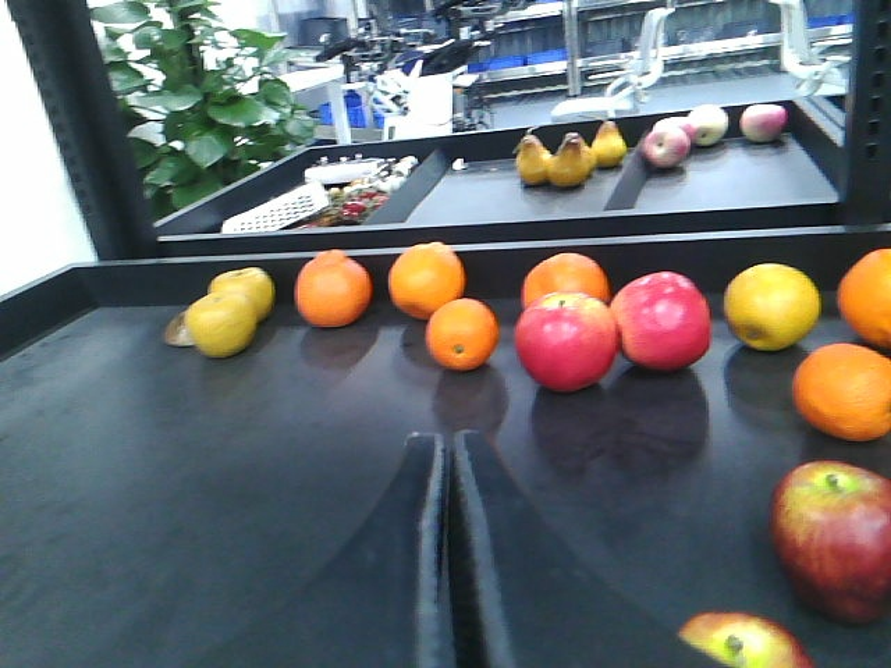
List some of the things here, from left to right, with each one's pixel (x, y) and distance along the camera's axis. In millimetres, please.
- yellow apple: [254, 283], 907 mm
- orange fruit: [332, 290], 849 mm
- orange fruit: [425, 277], 822 mm
- orange fruit: [462, 334], 700 mm
- yellow pear: [532, 159], 1365 mm
- red apple: [565, 341], 618 mm
- orange fruit: [568, 272], 736 mm
- yellow pear: [568, 167], 1305 mm
- yellow pear: [609, 146], 1419 mm
- red apple: [663, 319], 620 mm
- pink apple: [667, 146], 1317 mm
- pink apple: [710, 121], 1429 mm
- red apple: [732, 639], 307 mm
- pink apple: [758, 123], 1395 mm
- red apple: [831, 519], 368 mm
- orange fruit: [842, 390], 509 mm
- orange fruit: [863, 297], 634 mm

